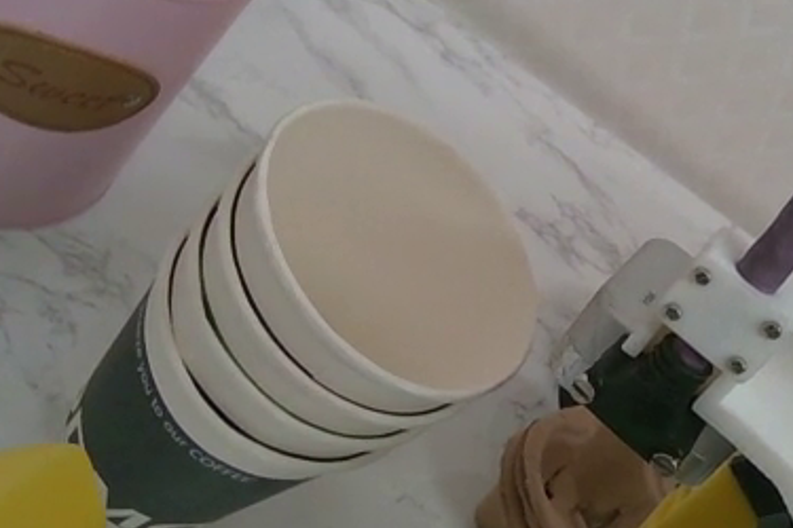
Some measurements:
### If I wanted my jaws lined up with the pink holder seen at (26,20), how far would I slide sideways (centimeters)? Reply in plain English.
The TCP must translate sideways to align with the pink holder seen at (26,20), by 14.0 centimeters to the left.

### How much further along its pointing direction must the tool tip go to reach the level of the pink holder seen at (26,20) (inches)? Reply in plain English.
The forward distance from the fingertips along the gripper's axis to the pink holder seen at (26,20) is 6.4 inches.

